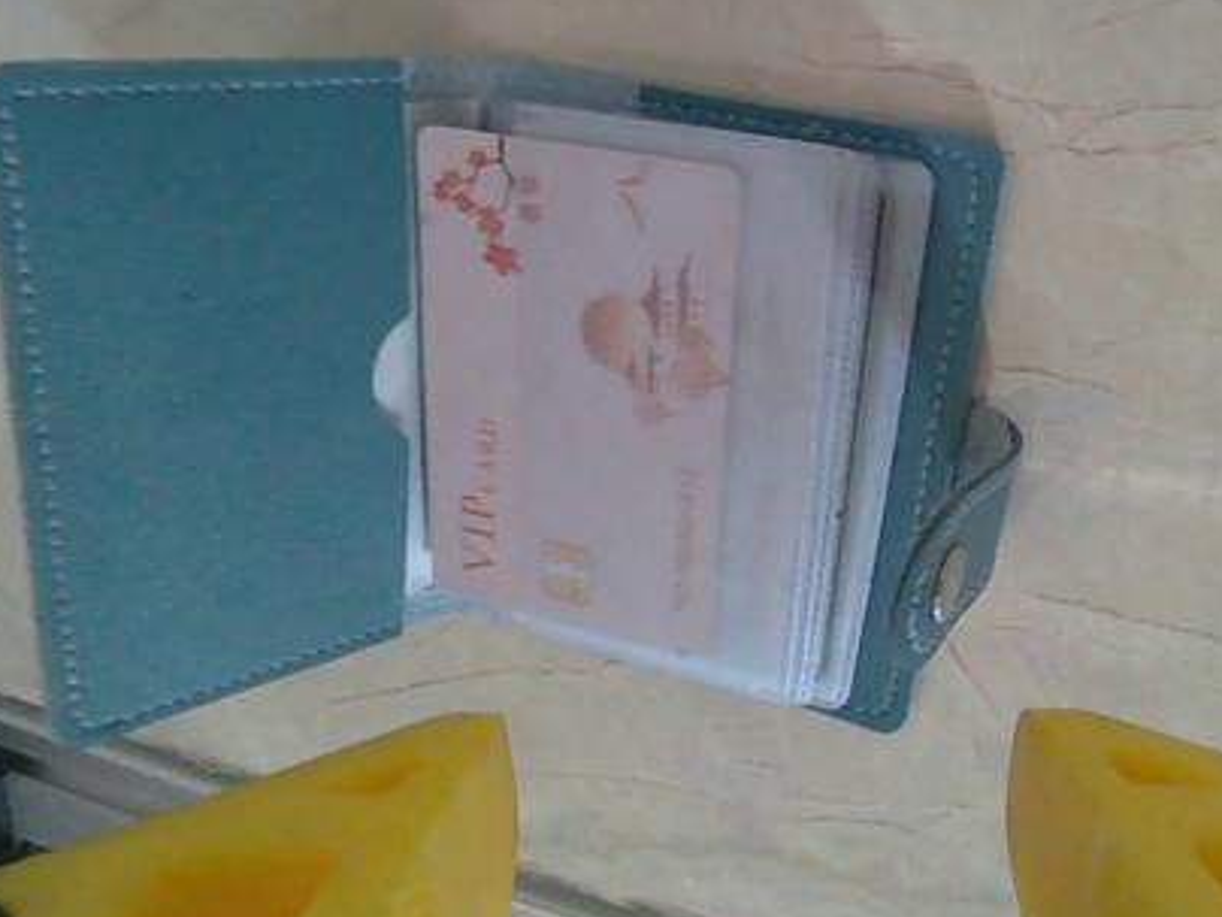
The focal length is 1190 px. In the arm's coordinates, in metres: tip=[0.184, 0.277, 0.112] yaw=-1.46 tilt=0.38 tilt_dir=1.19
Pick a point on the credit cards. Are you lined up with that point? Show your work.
Credit cards: pixel (588, 397)
Where the gripper would land: (966, 386)
Gap right in the image ≈ -0.060 m
Gap up in the image ≈ -0.006 m
Image right, in the arm's axes = (cos(yaw), sin(yaw)) = (cos(-1.46), sin(-1.46)) = (0.111, -0.994)
Image up, in the arm's axes = (-sin(yaw), cos(yaw)) = (0.994, 0.111)
Move = gap right × image right + gap up × image up = -0.060 × (0.111, -0.994) + (-0.006) × (0.994, 0.111) = (-0.013, 0.059) m
Target = tip + move = (0.184, 0.277) + (-0.013, 0.059) = (0.171, 0.336) m
Length of the move = √((-0.013)² + 0.059²) = 0.060 m
Lined up (within 0.02 m)? 0.060 ≥ 0.02, so no
